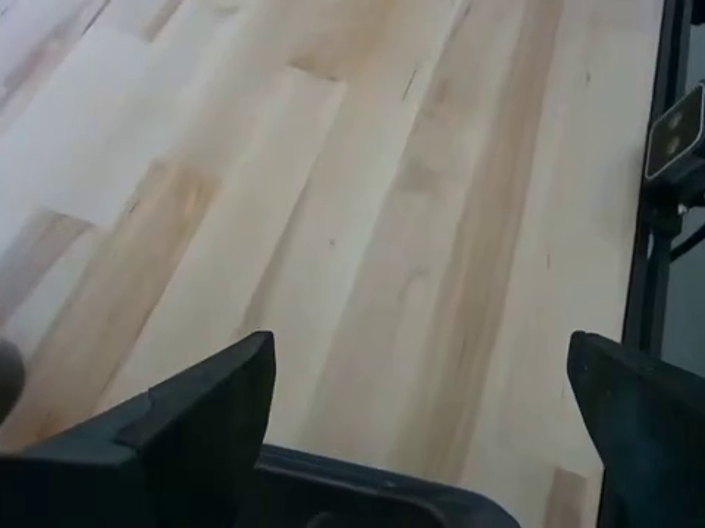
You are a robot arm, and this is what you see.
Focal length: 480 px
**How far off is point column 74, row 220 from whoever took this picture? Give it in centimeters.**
26.5 cm

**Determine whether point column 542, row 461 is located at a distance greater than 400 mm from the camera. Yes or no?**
no

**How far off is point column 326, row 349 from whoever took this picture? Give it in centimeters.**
23.8 cm

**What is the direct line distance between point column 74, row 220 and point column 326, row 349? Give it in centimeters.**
15.5 cm

